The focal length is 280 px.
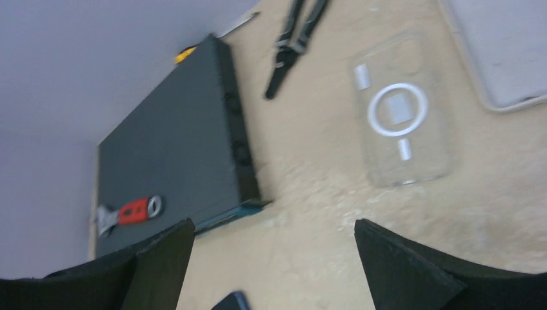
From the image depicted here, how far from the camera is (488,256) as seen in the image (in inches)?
8.56

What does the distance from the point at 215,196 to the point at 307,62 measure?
21.1 cm

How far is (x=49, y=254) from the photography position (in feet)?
2.207

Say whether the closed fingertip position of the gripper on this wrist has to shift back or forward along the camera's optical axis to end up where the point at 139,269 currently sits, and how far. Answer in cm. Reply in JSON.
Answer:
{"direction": "back", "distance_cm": 6.4}

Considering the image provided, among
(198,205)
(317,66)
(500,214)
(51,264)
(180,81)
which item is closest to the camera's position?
(500,214)

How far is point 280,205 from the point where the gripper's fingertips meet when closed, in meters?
0.208

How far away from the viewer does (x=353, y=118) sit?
31.1 centimetres

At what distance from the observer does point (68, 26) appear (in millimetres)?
447

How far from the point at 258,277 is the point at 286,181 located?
128mm

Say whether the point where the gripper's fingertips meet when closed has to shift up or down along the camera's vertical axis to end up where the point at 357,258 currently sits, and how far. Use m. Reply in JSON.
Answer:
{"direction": "down", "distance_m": 0.074}

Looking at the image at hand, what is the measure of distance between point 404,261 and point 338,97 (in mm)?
260

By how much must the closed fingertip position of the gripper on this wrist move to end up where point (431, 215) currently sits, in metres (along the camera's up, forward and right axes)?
(-0.024, 0.098, 0.137)

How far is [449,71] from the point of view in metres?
0.256

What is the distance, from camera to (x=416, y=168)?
261 mm

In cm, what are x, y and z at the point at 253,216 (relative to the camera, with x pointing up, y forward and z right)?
(-7.8, 37.9, -3.5)

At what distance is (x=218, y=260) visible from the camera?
0.408 metres

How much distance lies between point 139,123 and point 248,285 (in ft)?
1.245

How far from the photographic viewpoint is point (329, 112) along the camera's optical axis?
331mm

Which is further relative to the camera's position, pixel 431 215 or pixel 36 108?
pixel 36 108

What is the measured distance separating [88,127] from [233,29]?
52.2 centimetres

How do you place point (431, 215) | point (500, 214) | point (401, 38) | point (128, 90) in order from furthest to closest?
point (128, 90) > point (401, 38) > point (431, 215) > point (500, 214)

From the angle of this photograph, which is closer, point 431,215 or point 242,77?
point 431,215

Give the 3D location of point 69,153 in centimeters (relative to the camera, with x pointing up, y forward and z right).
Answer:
(1.5, 77.3, -58.5)

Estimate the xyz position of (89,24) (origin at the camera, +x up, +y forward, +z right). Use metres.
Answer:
(0.217, 0.447, -0.306)

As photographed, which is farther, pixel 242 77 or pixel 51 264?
pixel 51 264

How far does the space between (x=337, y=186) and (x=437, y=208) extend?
100 mm

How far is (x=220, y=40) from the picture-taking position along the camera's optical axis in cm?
44.9
